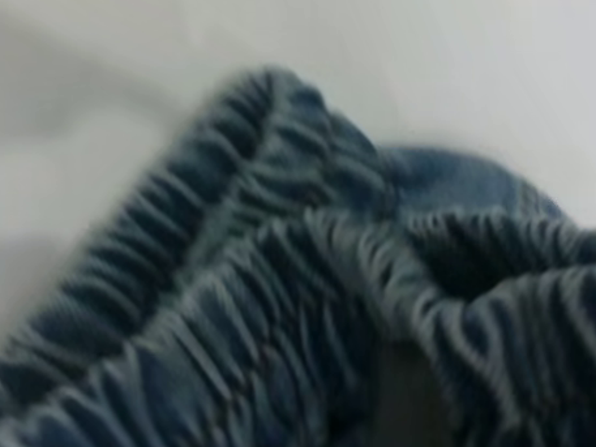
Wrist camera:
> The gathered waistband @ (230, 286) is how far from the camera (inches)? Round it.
About 6 inches from the camera.
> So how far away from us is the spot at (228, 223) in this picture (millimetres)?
Close to 157 millimetres.
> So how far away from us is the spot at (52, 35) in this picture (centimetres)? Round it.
14 centimetres or so.
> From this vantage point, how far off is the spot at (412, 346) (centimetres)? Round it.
About 12 centimetres.
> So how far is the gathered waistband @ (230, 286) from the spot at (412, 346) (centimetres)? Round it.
The distance is about 4 centimetres.
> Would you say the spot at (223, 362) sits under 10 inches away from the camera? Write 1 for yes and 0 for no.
1
